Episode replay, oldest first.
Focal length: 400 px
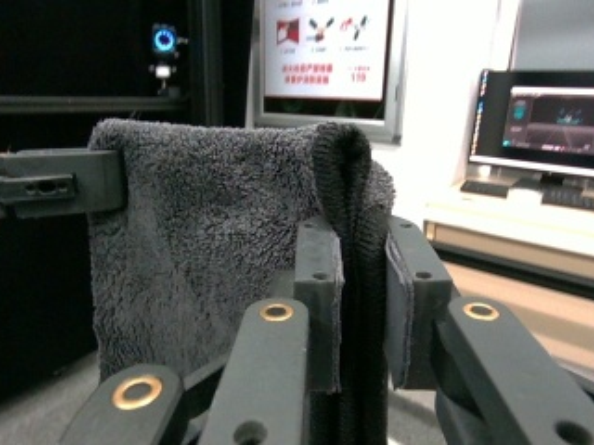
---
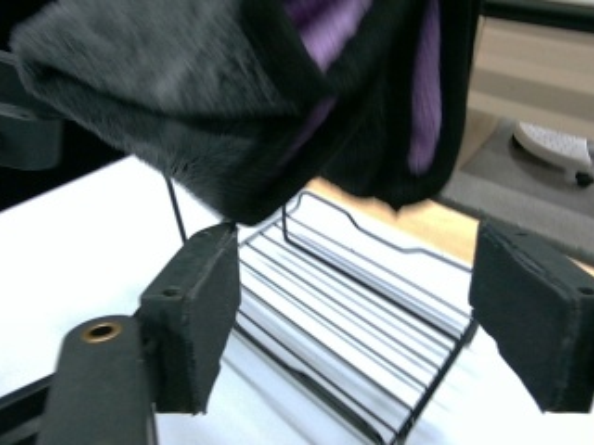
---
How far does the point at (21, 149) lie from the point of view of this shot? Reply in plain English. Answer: Somewhere near 0.17 m.
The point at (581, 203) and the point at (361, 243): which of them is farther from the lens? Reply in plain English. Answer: The point at (581, 203).
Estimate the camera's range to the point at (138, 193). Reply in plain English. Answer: Roughly 0.49 m.
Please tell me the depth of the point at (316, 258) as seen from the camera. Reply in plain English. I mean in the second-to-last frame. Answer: That's 0.08 m.
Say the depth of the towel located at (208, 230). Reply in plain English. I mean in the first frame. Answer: Around 0.15 m.
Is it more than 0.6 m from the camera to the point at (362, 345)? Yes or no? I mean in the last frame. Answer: No.
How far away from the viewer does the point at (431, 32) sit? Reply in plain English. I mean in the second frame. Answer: Its depth is about 0.12 m.
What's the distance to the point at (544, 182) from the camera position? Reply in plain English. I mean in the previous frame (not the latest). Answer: Roughly 1.49 m from the viewpoint.
